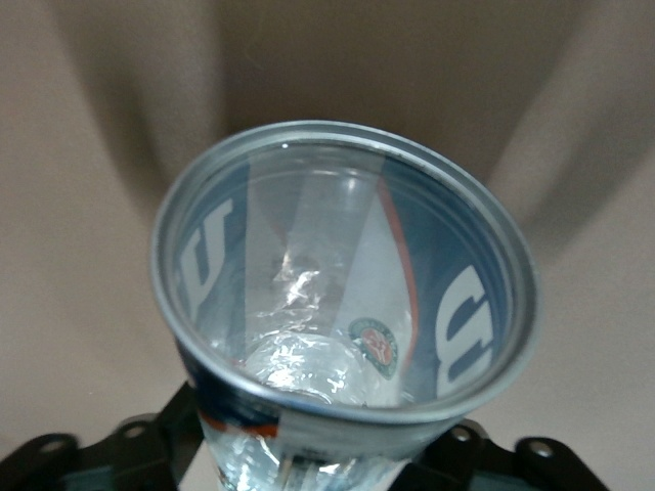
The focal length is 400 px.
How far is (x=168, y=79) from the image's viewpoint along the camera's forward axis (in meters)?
0.099

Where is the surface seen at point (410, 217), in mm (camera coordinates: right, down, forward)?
(25, -10, 126)

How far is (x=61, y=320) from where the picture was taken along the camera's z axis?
19.9 centimetres

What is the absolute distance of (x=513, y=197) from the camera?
118mm

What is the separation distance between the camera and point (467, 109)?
98 millimetres

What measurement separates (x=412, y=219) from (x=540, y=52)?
56 millimetres

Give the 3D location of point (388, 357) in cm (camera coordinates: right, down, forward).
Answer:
(2.4, 4.5, 16.7)

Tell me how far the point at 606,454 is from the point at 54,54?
35.4cm

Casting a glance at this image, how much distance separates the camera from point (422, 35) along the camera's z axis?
0.286 feet

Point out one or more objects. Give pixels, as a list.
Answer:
- clear plastic tube (344, 307)

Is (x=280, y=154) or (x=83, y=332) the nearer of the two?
(x=280, y=154)

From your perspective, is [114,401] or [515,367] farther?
[114,401]

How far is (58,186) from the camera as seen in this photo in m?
0.130

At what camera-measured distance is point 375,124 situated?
0.347 feet

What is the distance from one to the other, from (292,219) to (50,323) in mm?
155

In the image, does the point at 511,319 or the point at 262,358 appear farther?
the point at 262,358

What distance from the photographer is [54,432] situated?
0.359 m

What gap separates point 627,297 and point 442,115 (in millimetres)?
105
